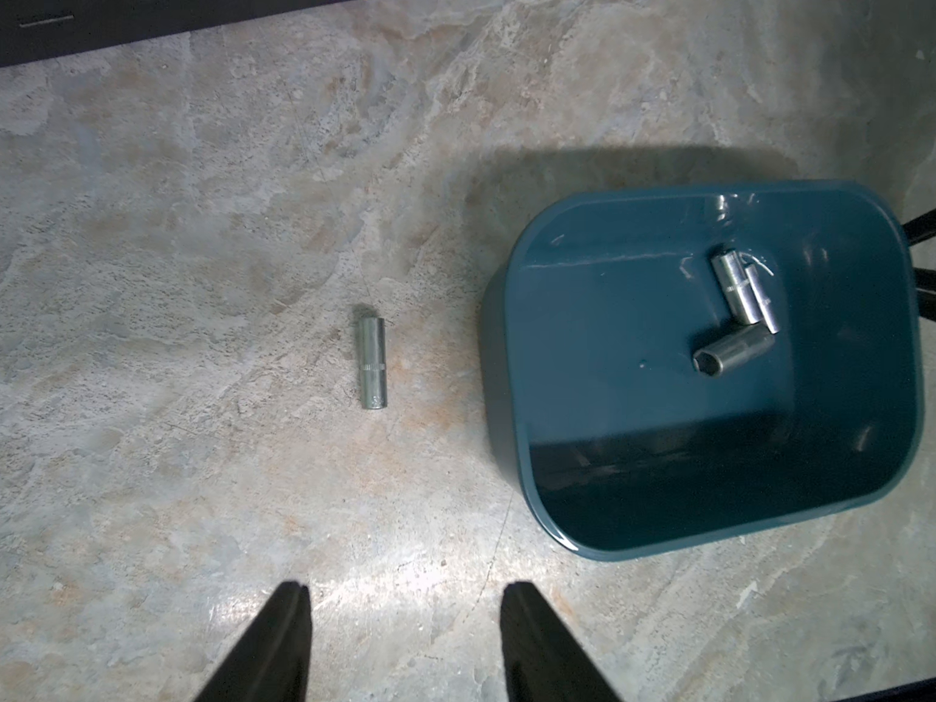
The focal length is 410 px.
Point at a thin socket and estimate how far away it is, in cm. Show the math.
Position in the image: (371, 327)
Edge pixels: (370, 316), (373, 408)
Size in the image = √((373 − 370)² + (408 − 316)²) = 92 px
True size ≈ 4.8 cm
Distance from the camera = focal length × true size / size in the image = 410 × 4.8 / 92 = 21.4 cm
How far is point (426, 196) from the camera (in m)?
0.244
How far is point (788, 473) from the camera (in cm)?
25.0
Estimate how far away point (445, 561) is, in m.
0.244
